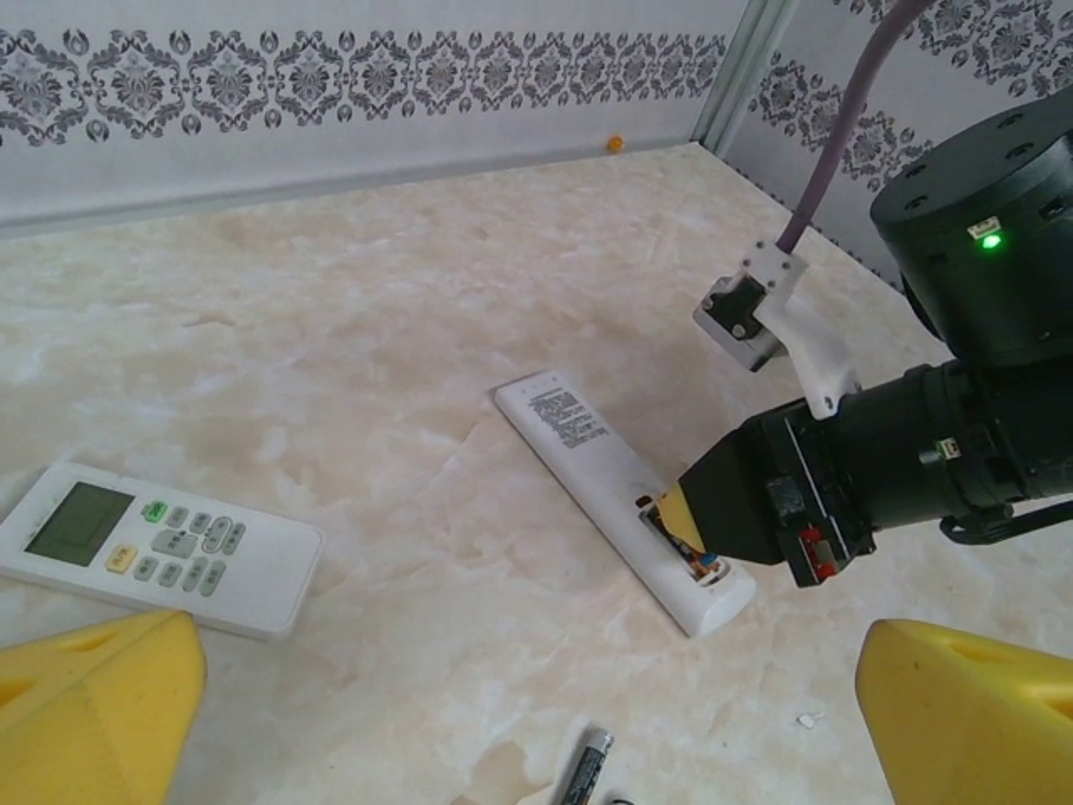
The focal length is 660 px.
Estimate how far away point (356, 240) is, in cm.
49.4
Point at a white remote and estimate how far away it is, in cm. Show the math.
Position in the image: (590, 460)
Edge pixels: (528, 376), (729, 617)
Size in pixels = sqrt((729 - 528)^2 + (617 - 376)^2) = 314 px
True size: about 18.1 cm
Distance from the camera = focal length * true size / size in pixels = 660 * 18.1 / 314 = 38.0 cm
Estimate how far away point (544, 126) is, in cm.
67.7
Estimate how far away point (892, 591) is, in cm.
39.0
